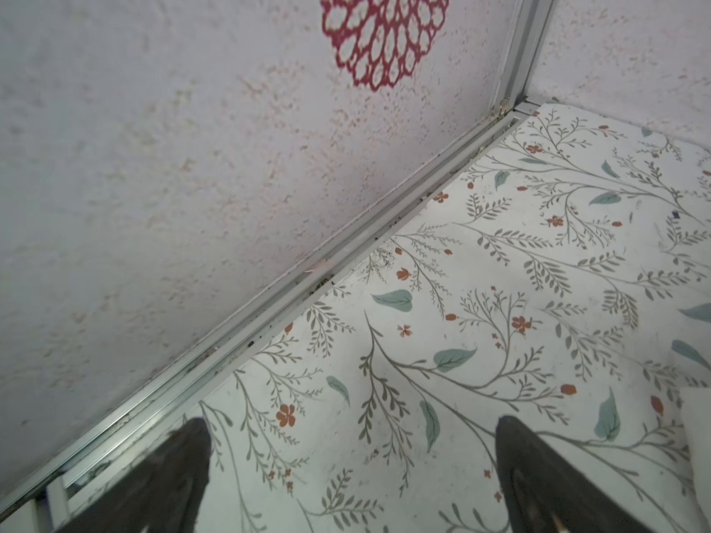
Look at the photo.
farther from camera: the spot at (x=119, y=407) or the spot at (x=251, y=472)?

The spot at (x=119, y=407), it's more distant.

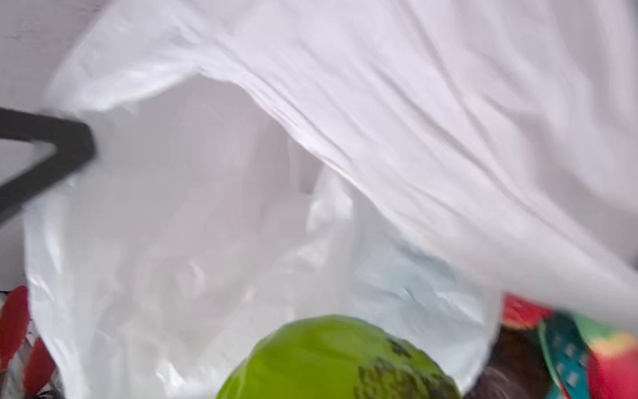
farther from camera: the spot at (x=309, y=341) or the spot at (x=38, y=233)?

The spot at (x=38, y=233), it's more distant.

